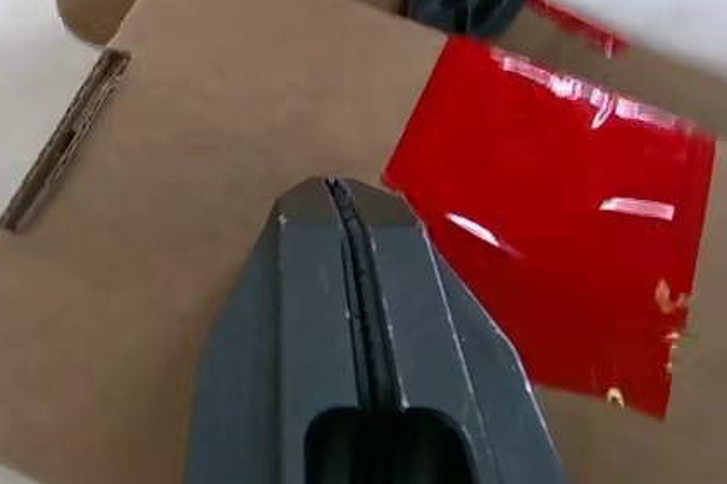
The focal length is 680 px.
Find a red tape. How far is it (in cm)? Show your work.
Location: (555, 188)
Opposite edges: (388, 168), (692, 281)
Apparent size = sqrt((692 - 388)^2 + (281 - 168)^2) = 324 px
True size ≈ 4.9 cm
Depth = focal length * true size / apparent size = 680 * 4.9 / 324 = 10.3 cm
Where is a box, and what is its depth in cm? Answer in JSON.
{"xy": [257, 69], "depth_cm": 11.2}
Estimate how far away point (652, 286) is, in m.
0.102
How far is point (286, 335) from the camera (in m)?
0.061
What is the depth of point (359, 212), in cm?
7.9
